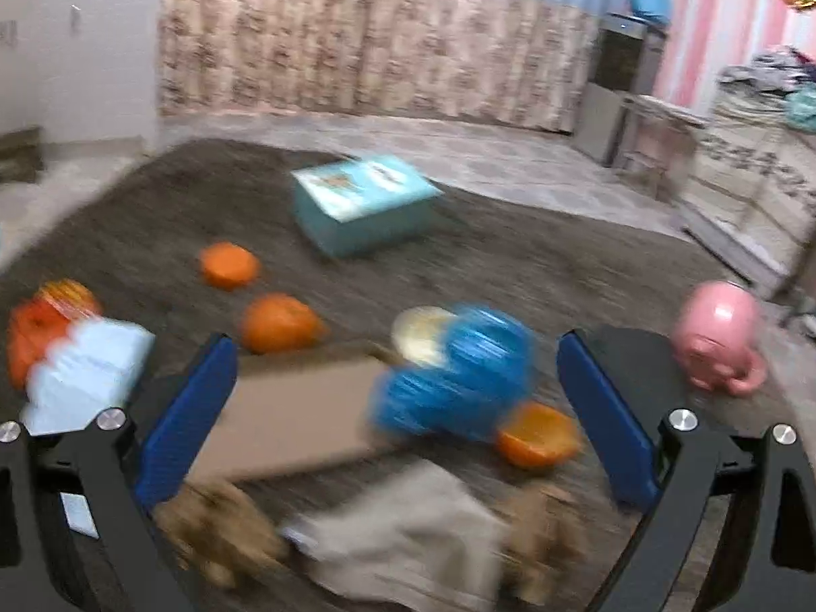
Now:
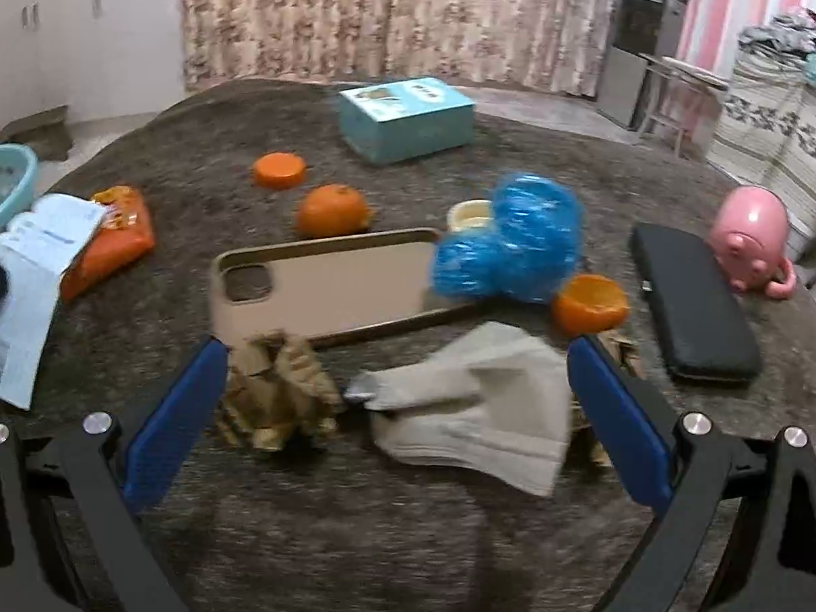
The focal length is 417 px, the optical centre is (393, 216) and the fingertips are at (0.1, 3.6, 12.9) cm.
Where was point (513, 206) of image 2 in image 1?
[459, 351]
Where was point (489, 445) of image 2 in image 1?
[418, 591]
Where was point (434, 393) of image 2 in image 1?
[367, 548]
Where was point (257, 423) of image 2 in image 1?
[206, 556]
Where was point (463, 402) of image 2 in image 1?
[395, 554]
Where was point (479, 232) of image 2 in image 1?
[424, 370]
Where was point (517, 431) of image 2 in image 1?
[444, 584]
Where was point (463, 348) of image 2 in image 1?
[397, 501]
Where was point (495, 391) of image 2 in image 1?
[425, 547]
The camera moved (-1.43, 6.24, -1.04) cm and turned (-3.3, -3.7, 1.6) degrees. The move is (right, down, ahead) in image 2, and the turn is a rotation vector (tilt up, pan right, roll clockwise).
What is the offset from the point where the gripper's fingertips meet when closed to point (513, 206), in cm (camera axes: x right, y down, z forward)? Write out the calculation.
Same point in image 1: (459, 351)
Lens distortion: small
Corrected for the turn = (459, 351) rotated by (3.3, 3.7, -1.6) degrees = (489, 324)
Parallax in y = 324 - 206 = 118 px
Pixels from centre = 324 - 216 = 108 px
Depth = (focal length * move down - pixels from centre * move ahead) / parallax = (417 * 6.24 - 108 * (-1.04)) / 118 = (2602.08 - (-112.32)) / 118 = 2714.4 / 118 = 23.0 cm
Right of the camera ≈ 6.8 cm
Down from the camera ≈ -0.5 cm
From the fingertips = (right, down, depth) - fingertips = (6.8, -0.5, 23.0) - (0.1, 3.6, 12.9) = (6.7, -4.1, 10.1) cm
Between the fingers? no
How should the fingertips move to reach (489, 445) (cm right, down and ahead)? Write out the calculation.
Same point in image 1: (418, 591)
Lens distortion: too large to triangulate
Estimated depth ≈ 13.9 cm
Right of the camera ≈ 3.7 cm
Down from the camera ≈ 8.8 cm
From the fingertips = (right, down, depth) - fingertips = (3.7, 8.8, 13.9) - (0.1, 3.6, 12.9) = (3.6, 5.2, 1.0) cm
Between the fingers? no
